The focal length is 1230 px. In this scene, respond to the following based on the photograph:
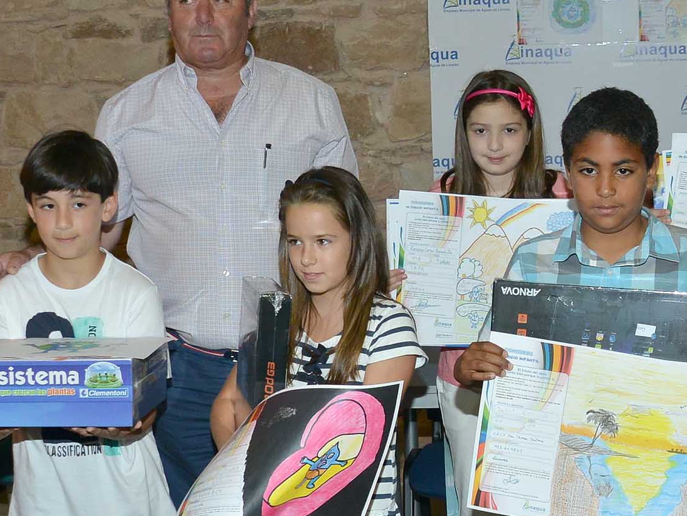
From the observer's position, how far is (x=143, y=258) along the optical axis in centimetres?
341

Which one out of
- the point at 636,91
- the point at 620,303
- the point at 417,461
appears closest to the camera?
the point at 620,303

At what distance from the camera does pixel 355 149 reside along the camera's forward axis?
4.91 meters

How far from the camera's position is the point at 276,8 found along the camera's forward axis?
521 cm

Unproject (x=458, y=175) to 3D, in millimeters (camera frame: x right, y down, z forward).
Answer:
(290, -207, 3098)

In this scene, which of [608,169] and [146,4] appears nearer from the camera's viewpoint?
[608,169]

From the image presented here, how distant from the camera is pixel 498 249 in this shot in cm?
292

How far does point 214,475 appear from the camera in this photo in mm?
2226

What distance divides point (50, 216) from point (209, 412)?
2.76ft

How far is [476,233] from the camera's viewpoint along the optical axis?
9.63 ft

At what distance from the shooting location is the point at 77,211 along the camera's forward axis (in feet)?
8.89

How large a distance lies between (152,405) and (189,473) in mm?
903

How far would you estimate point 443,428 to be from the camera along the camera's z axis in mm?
3360

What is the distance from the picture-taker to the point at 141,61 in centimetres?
531

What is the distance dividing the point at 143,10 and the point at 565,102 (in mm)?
1772

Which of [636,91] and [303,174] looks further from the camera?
[636,91]

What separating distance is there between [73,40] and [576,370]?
372cm

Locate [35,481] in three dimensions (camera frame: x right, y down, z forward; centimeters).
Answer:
(-63, 47, 267)

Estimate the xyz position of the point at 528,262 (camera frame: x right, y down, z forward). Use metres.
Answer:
(0.36, 0.01, 2.38)

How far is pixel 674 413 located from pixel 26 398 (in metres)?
1.21

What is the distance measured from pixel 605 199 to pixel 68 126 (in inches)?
145

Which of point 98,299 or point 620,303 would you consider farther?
point 98,299

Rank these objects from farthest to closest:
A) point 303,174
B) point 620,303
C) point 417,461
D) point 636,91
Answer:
point 636,91
point 417,461
point 303,174
point 620,303
